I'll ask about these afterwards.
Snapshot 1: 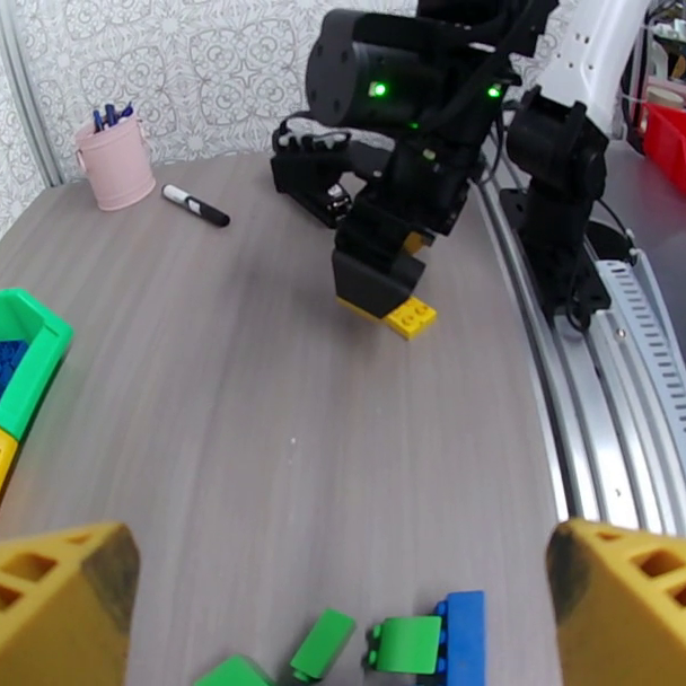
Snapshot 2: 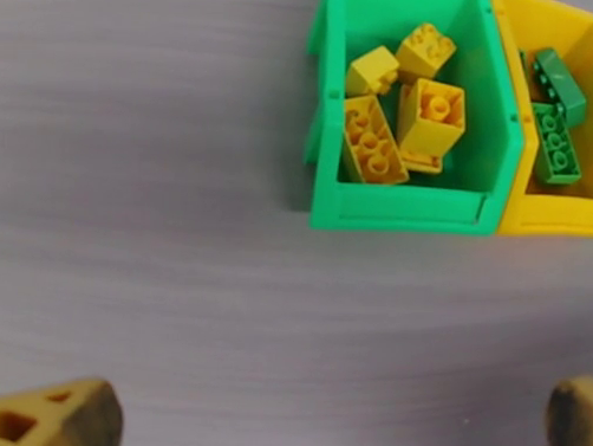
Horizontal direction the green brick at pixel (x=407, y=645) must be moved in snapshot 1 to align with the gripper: left.
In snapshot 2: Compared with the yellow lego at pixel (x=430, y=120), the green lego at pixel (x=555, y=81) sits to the right in the photo.
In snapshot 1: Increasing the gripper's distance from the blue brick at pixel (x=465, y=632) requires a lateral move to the left.
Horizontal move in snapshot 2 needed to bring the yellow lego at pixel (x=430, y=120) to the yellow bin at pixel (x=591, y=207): right.
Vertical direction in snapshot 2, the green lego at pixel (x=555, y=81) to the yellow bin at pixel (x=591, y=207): down.
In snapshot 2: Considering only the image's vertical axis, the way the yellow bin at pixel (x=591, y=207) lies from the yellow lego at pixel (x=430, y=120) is down.
